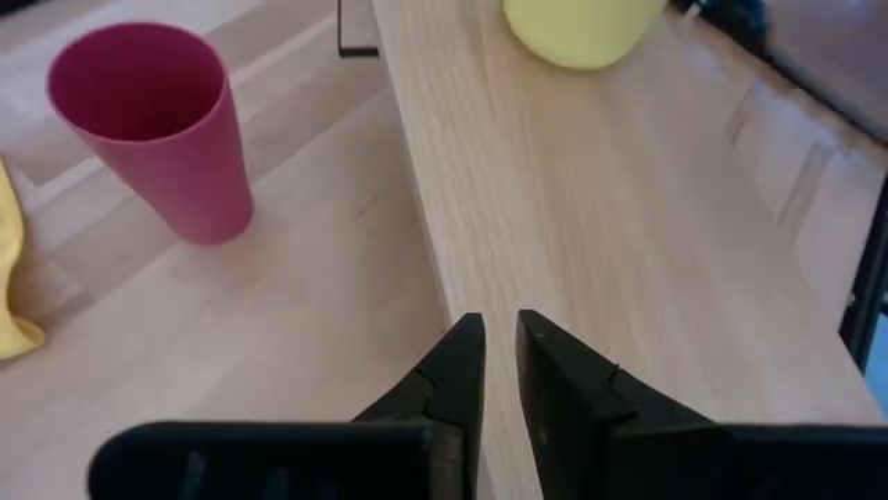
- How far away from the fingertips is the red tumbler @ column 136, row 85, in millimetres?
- 261 millimetres
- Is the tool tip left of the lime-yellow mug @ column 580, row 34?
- yes
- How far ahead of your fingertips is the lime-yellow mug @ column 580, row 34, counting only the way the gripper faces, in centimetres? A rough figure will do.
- 16 centimetres
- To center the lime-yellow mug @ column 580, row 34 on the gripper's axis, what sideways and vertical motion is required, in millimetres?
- right by 58 millimetres, then up by 84 millimetres
